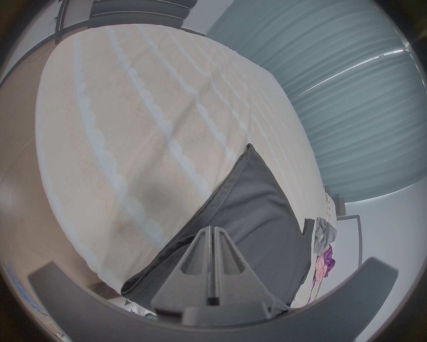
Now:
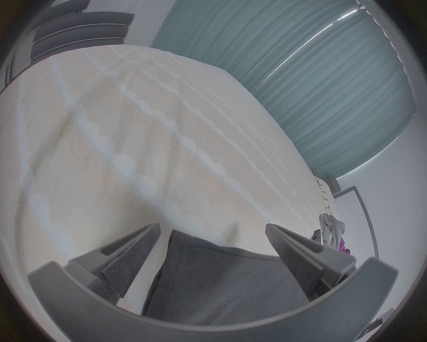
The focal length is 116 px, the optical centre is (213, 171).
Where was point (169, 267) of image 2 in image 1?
[246, 154]
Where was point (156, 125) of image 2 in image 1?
[242, 104]
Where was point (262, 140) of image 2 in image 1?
[288, 135]
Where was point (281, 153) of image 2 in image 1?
[299, 152]
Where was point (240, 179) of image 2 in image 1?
[271, 145]
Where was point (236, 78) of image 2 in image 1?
[279, 82]
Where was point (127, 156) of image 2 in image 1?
[234, 111]
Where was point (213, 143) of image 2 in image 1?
[262, 122]
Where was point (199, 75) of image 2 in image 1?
[256, 78]
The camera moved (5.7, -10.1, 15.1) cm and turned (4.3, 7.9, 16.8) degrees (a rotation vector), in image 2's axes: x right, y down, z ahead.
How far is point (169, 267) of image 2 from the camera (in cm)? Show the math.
Same point in image 1: (246, 154)
Lens distortion: too large to triangulate
Depth by eye ≈ 6.9 cm
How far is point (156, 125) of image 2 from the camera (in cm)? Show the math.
Same point in image 1: (242, 104)
Lens distortion: too large to triangulate
Depth by eye ≈ 12.8 cm
